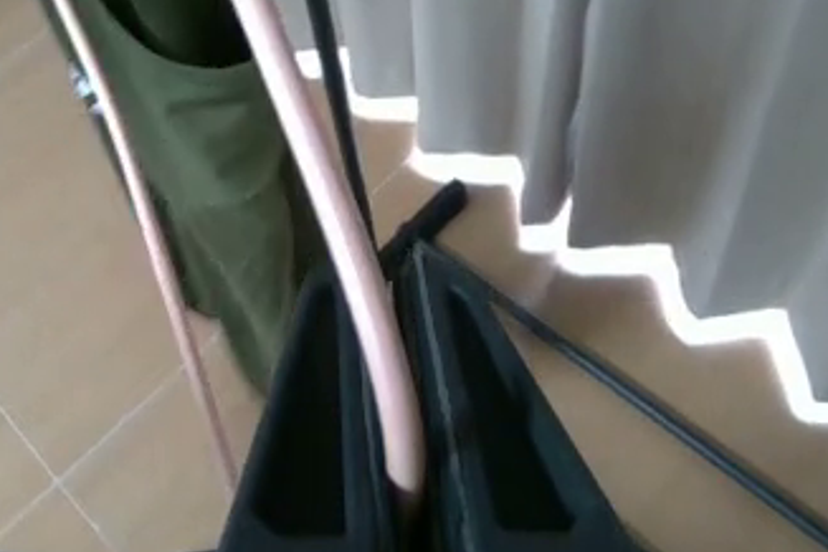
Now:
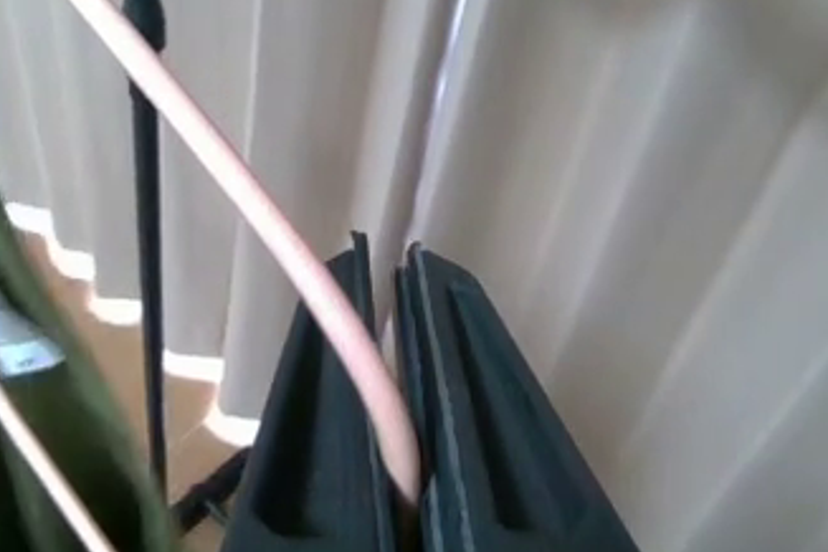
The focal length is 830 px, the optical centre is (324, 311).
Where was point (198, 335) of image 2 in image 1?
[391, 76]
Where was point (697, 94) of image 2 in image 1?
out of view
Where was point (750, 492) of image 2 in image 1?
out of view
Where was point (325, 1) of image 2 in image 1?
out of view
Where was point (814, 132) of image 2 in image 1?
out of view
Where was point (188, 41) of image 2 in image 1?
out of view
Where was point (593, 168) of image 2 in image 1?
out of view
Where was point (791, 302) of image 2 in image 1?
out of view
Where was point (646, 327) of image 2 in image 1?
out of view
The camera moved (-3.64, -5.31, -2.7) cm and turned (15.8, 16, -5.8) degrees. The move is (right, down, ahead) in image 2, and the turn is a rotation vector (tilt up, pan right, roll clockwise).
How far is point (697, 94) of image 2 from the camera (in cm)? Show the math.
Match in image 1: out of view, so can't triangulate
Estimated depth ~ 56.5 cm
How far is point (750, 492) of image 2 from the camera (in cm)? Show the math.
Match in image 1: out of view, so can't triangulate
Estimated depth ~ 72.5 cm
